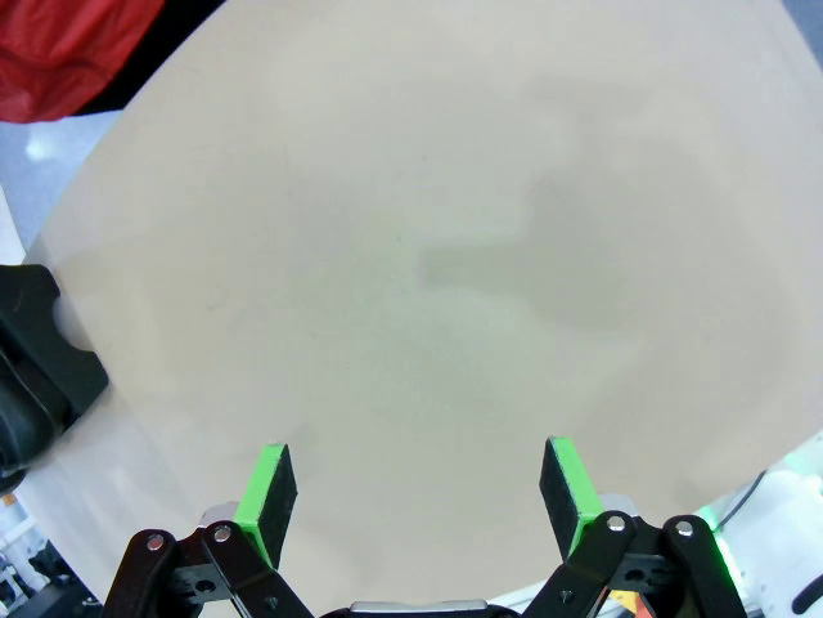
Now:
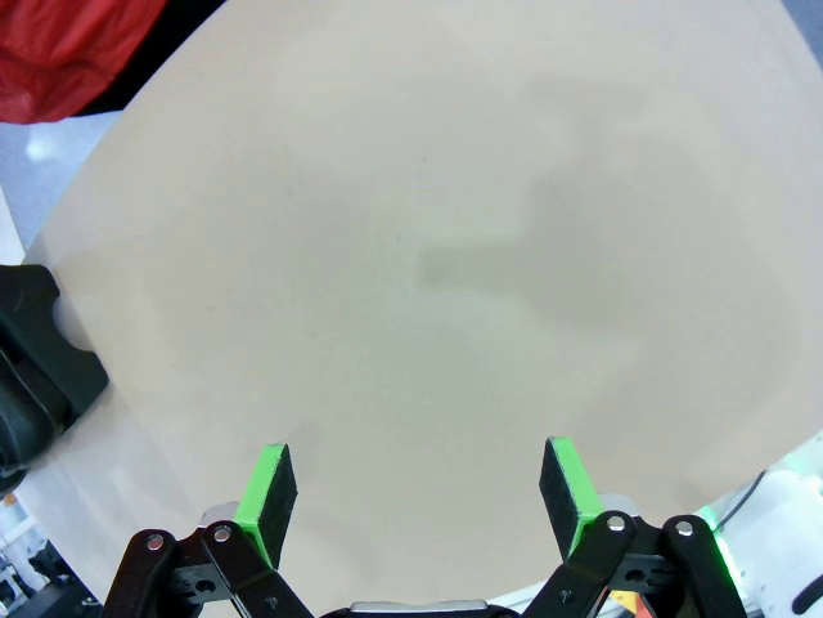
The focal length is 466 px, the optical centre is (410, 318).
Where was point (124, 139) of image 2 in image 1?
[123, 139]
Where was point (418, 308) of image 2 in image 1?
[418, 308]
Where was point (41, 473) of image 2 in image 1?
[42, 472]
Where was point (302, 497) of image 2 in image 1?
[301, 497]
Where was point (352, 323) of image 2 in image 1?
[352, 323]
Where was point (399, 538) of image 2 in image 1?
[399, 538]
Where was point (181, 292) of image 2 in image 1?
[181, 292]
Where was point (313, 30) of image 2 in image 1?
[312, 29]
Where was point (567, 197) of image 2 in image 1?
[567, 197]
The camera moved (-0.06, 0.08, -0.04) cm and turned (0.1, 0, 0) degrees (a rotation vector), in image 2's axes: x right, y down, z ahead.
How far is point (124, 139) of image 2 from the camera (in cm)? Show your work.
Match in image 1: (123, 139)
Lens distortion: too large to triangulate
Depth ≈ 36.2 cm
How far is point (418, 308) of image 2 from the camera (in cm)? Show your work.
Match in image 1: (418, 308)
Lens distortion: small
Corrected for the turn = (418, 308) rotated by (-0.1, 0, 0) degrees = (418, 309)
Parallax in y = 309 - 308 = 1 px, too small to triangulate
Depth ≈ 34.7 cm
